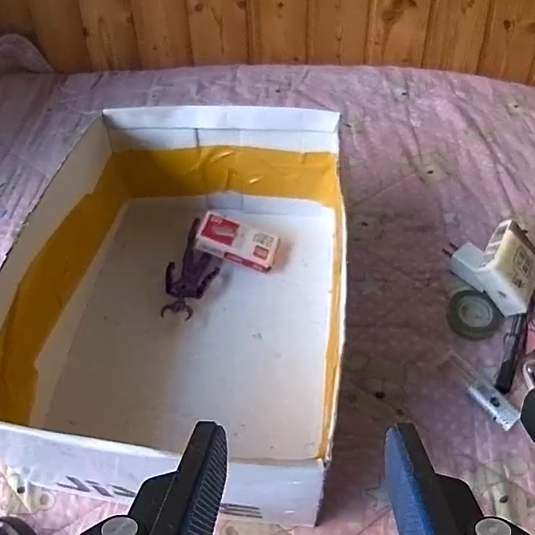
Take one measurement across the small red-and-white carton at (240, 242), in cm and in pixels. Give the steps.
Real size ≈ 7.1 cm
Edge pixels: (200, 227), (274, 255)
Size in the image = √((274 − 200)² + (255 − 227)²) = 79 px
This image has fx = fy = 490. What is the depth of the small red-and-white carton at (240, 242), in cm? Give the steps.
Distance = focal length × real size ÷ size in the image = 490 × 7.1 ÷ 79 = 44.0 cm
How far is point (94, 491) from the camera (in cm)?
29.5
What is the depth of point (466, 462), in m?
0.33
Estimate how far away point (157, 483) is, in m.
0.09
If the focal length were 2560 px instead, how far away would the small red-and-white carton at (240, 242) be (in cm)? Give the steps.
Distance = focal length × real size ÷ size in the image = 2560 × 7.1 ÷ 79 = 230.1 cm
